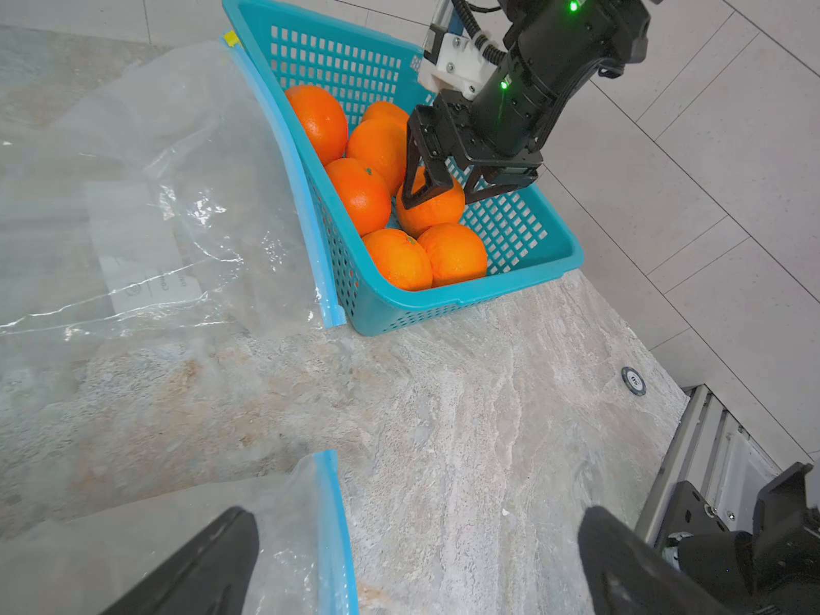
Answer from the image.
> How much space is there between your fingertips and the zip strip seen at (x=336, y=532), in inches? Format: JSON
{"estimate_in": 6.1}
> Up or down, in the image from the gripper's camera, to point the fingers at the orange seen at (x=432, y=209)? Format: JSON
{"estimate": "up"}
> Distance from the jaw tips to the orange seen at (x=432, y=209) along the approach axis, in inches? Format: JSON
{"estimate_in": 11.1}
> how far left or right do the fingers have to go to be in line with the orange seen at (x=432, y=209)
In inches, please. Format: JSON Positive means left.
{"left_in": -0.4}
